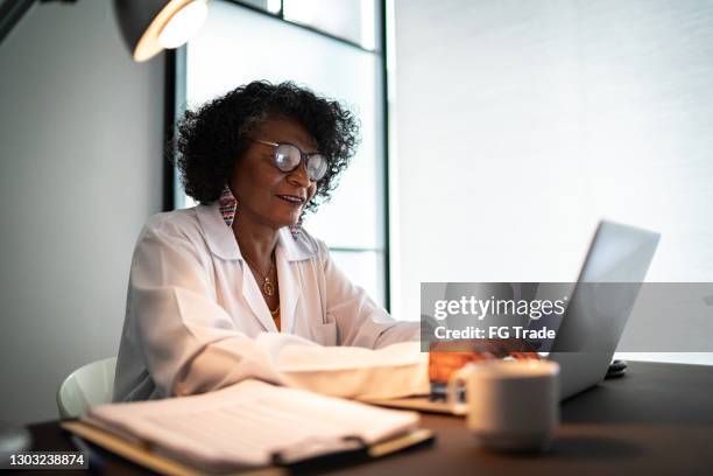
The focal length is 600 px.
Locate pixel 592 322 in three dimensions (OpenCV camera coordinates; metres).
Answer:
(0.40, 0.14, 1.03)

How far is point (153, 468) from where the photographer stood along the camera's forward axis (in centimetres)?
62

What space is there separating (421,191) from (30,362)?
2.39 m

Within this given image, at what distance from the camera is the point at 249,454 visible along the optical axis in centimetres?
60

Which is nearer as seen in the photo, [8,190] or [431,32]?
[8,190]

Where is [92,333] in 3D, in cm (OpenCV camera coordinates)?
(-109, 39, 249)

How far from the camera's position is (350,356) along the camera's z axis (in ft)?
3.50

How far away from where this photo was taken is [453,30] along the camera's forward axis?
3.78 meters

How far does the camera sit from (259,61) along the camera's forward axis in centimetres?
326

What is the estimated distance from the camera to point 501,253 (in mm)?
3518

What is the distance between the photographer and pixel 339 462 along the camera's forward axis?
0.65 m

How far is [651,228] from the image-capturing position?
3047 mm

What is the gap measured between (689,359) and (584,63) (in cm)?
165

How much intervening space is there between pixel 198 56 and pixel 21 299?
1373mm

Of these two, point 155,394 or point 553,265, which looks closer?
point 155,394

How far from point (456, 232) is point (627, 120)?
44.3 inches

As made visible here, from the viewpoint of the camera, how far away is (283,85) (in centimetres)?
203

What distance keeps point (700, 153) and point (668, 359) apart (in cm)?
104

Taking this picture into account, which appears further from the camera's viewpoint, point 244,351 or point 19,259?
point 19,259

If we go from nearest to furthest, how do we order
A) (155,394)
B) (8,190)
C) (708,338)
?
(155,394) < (8,190) < (708,338)

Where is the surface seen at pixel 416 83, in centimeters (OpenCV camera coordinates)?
(39, -100, 391)

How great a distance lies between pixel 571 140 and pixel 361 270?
58.4 inches

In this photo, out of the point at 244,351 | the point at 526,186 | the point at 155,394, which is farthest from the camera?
the point at 526,186
